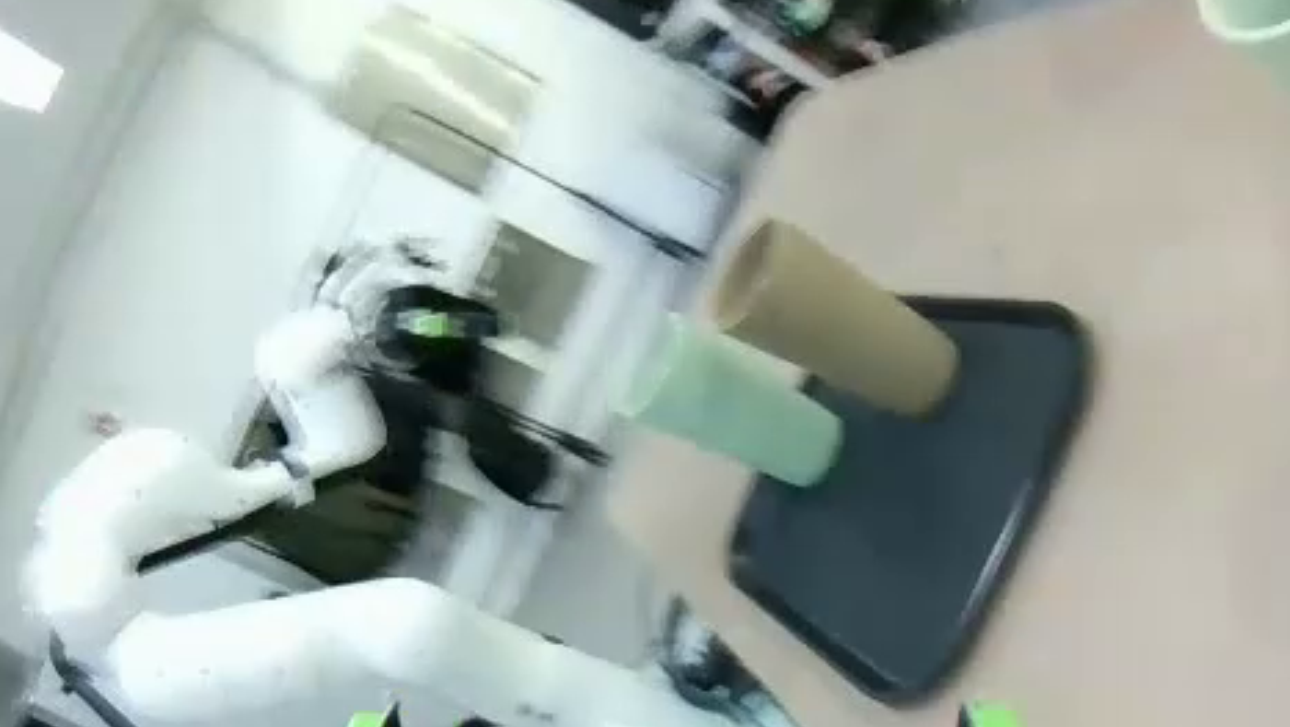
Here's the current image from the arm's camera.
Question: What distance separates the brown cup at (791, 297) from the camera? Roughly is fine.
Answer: 61 cm

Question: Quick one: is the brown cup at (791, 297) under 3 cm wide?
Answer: No

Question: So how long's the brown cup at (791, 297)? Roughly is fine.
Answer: 17 cm

